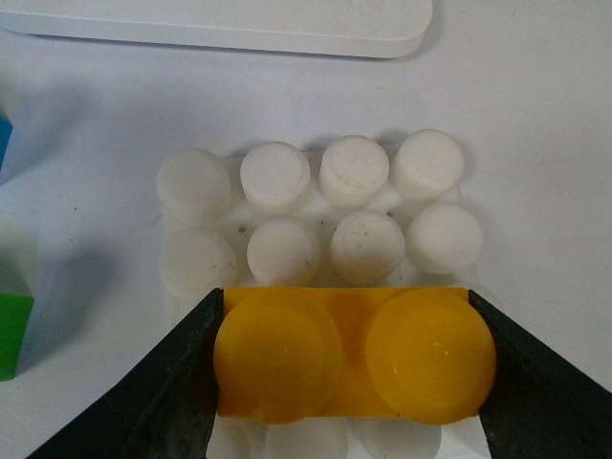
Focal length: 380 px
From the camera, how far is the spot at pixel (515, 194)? 18 centimeters, roughly.
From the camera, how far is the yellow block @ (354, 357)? 9 centimeters, roughly.
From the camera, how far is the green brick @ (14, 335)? 14 centimeters, roughly.
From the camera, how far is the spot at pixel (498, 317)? 9 centimeters, roughly.
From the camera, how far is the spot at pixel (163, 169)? 14 centimeters, roughly.
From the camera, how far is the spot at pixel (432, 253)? 14 centimeters, roughly.
